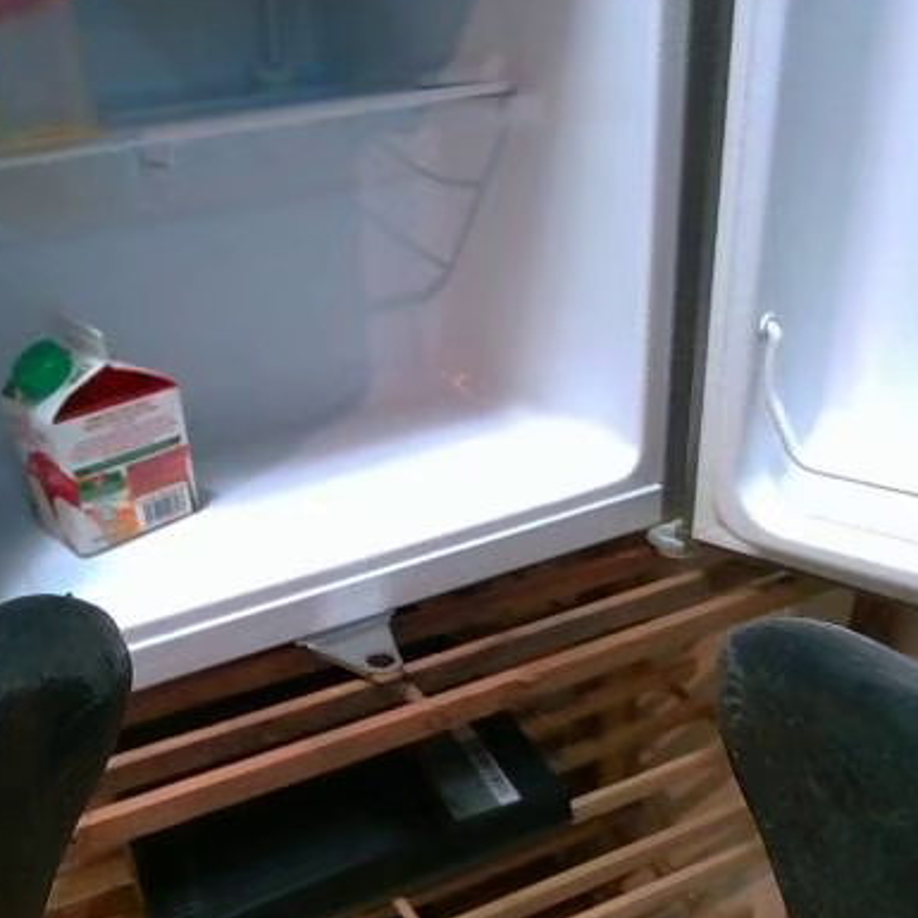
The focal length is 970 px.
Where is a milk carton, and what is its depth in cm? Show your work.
Pixel: (101, 437)
Opposite edges: (69, 325), (133, 538)
Size in the image = sqrt((133 - 69)**2 + (538 - 325)**2) = 222 px
True size ~ 10.6 cm
Depth = focal length * true size / size in the image = 970 * 10.6 / 222 = 46.3 cm
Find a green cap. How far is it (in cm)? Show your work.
Pixel: (44, 368)
Opposite edges: (17, 395), (62, 349)
Size in the image = sqrt((62 - 17)**2 + (395 - 349)**2) = 64 px
True size ~ 3.1 cm
Depth = focal length * true size / size in the image = 970 * 3.1 / 64 = 47.0 cm
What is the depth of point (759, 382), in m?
0.364
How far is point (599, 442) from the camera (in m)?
0.520
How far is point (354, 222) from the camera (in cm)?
58.8
